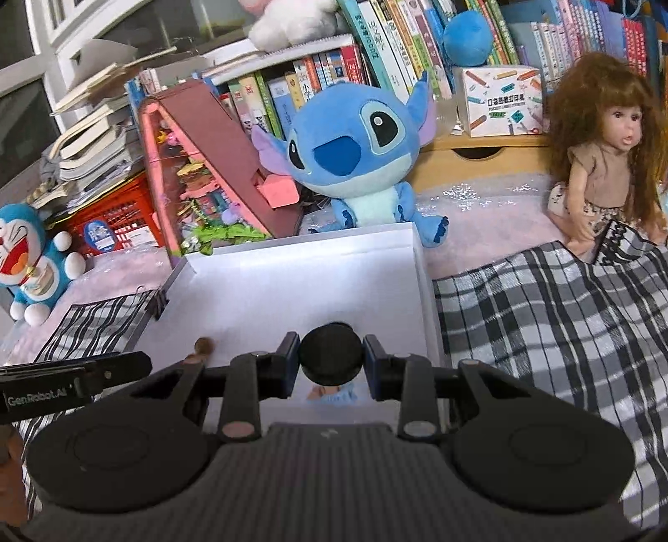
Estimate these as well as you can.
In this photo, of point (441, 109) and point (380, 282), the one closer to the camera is point (380, 282).
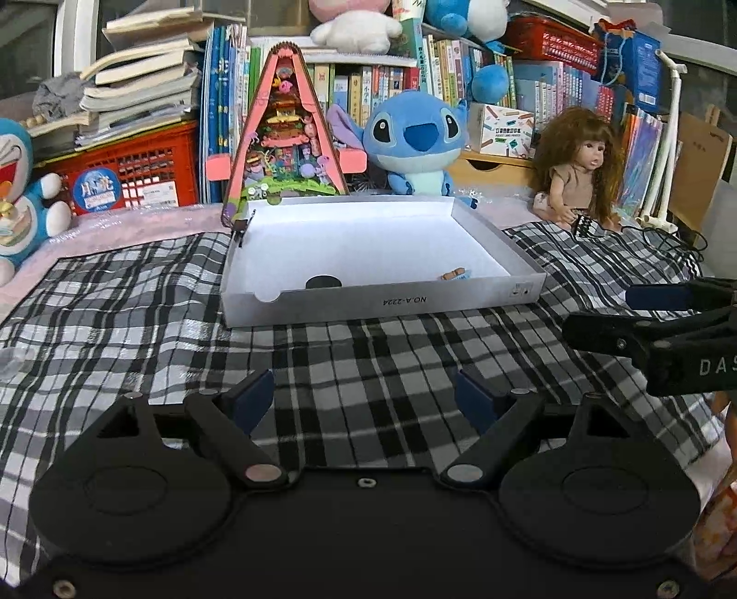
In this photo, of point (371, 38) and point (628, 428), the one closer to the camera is point (628, 428).
